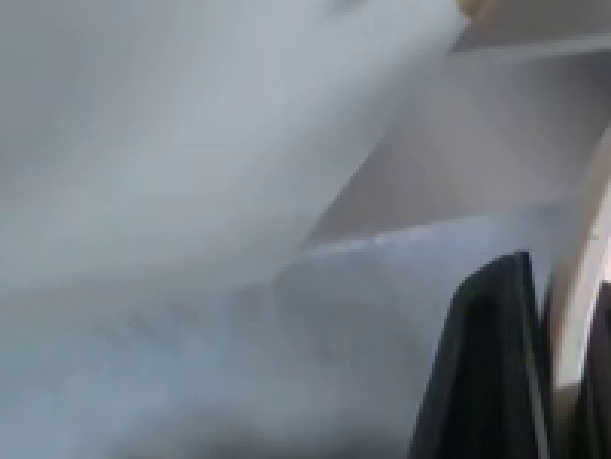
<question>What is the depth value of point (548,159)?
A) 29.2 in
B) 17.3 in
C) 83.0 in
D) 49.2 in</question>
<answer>A) 29.2 in</answer>
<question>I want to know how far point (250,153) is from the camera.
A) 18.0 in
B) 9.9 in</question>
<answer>A) 18.0 in</answer>
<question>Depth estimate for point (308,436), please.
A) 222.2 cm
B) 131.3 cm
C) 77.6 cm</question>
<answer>C) 77.6 cm</answer>
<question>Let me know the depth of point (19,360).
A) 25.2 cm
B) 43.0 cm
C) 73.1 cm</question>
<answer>C) 73.1 cm</answer>
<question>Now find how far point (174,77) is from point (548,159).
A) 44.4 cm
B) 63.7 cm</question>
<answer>A) 44.4 cm</answer>
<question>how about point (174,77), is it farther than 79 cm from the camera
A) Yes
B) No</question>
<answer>B) No</answer>
